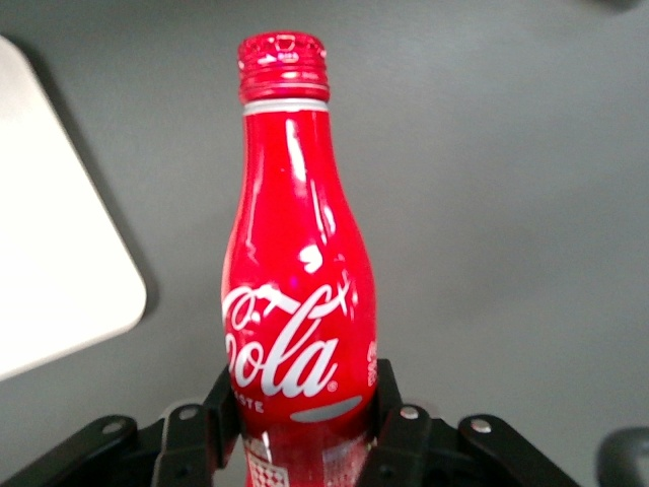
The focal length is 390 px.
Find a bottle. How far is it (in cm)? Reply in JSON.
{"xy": [298, 299], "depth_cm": 10.8}
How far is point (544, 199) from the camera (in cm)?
38.8
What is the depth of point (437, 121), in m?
0.363
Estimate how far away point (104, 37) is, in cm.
32.5
